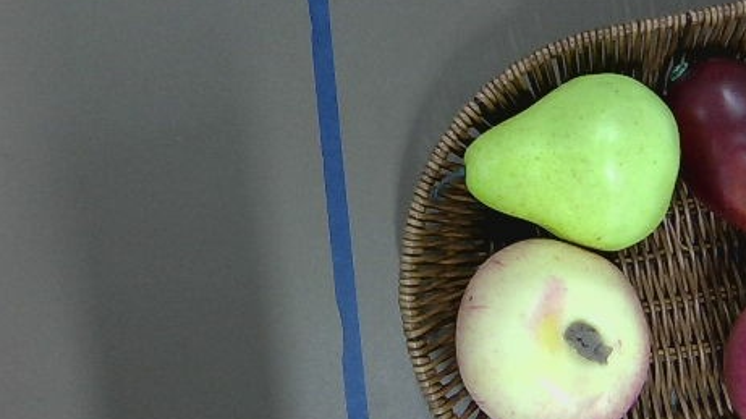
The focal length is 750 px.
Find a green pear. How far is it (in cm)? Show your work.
Location: (584, 164)
Opposite edges: (508, 119), (671, 191)
Span in the image = √((671 - 508)² + (191 - 119)²) = 178 px
True span ≈ 7.4 cm
Depth = focal length × true span / span in the image = 750 × 7.4 / 178 = 31.2 cm
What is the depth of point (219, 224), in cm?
36.6
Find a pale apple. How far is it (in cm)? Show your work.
Location: (552, 324)
Opposite edges: (457, 340), (649, 340)
Span in the image = 649 - 457 = 192 px
True span ≈ 7.9 cm
Depth = focal length × true span / span in the image = 750 × 7.9 / 192 = 30.9 cm
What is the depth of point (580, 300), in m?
0.297
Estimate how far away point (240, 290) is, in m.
0.365
